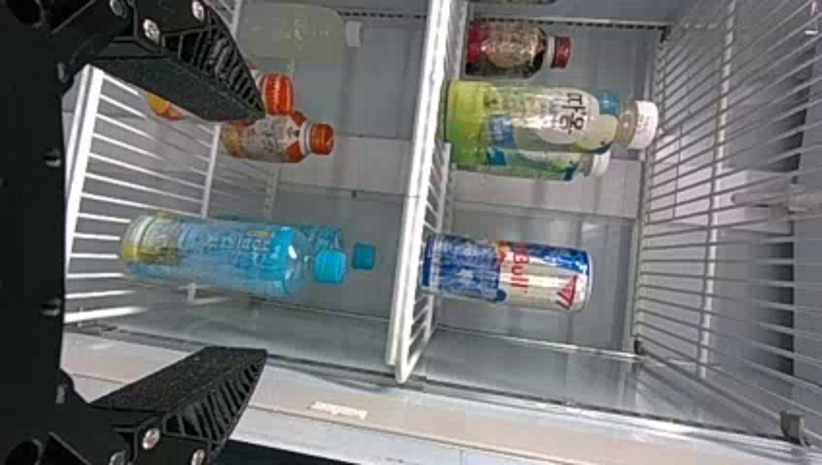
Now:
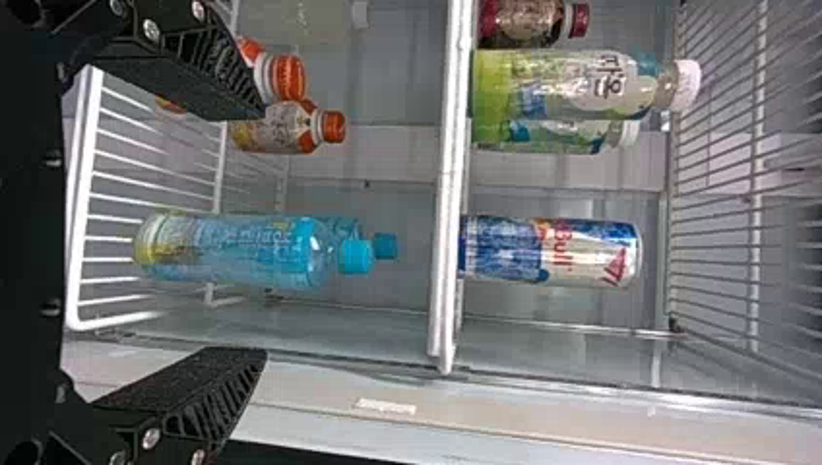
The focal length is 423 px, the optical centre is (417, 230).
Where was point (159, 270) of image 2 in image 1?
[143, 269]
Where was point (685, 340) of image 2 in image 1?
[647, 362]
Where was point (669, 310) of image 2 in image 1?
[636, 333]
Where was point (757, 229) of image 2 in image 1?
[712, 262]
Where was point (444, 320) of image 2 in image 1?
[402, 333]
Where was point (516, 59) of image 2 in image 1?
[489, 91]
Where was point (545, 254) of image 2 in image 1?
[503, 276]
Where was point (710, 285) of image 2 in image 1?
[674, 311]
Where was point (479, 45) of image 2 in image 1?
[465, 70]
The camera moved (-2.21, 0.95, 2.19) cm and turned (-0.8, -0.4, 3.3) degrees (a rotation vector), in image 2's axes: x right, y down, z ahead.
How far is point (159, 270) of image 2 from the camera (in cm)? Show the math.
In image 1: (143, 269)
Lens distortion: small
With the camera's turn undone = (143, 269) rotated by (0.8, 0.4, -3.3) degrees = (150, 278)
Parallax in x = 150 - 159 = -9 px, too small to triangulate
Depth: about 37.2 cm
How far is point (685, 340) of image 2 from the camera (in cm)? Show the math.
In image 1: (647, 362)
Lens distortion: small
With the camera's turn undone = (647, 362) rotated by (0.8, 0.4, -3.3) degrees = (657, 343)
Parallax in x = 657 - 685 = -28 px
Pixels from centre = 657 - 417 = 240 px
Depth = (focal length * move right - pixels from centre * move ahead) / parallax = (423 * (-2.21) - 240 * 2.19) / (-28) = (-934.83 - 525.6) / (-28) = -1460.43 / (-28) = 52.2 cm
